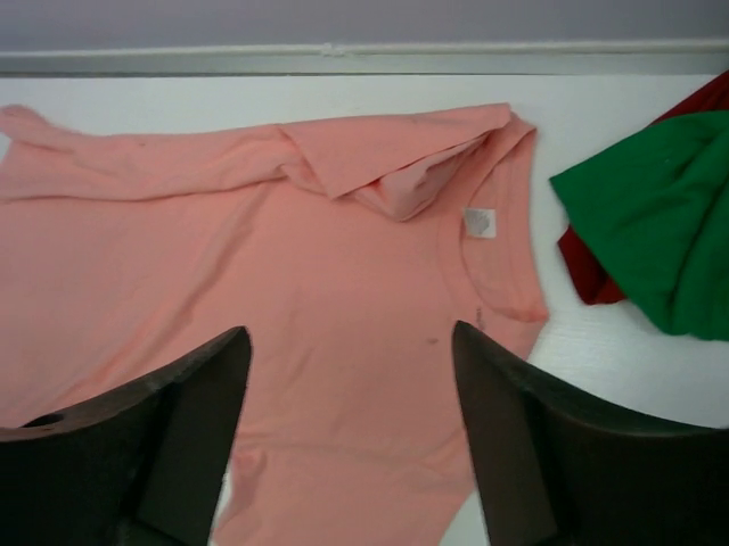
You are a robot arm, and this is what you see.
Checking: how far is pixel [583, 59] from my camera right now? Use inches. Roughly 15.7 inches from the viewpoint.
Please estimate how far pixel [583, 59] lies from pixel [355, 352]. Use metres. I'd say 0.332 metres.
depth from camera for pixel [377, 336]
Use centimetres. Pixel [377, 336] sits about 40.1 centimetres away.
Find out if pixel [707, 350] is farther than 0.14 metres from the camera Yes
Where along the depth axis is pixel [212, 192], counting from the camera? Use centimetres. It's 47.1 centimetres away.
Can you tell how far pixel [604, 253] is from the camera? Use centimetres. Somewhere near 33.6 centimetres.
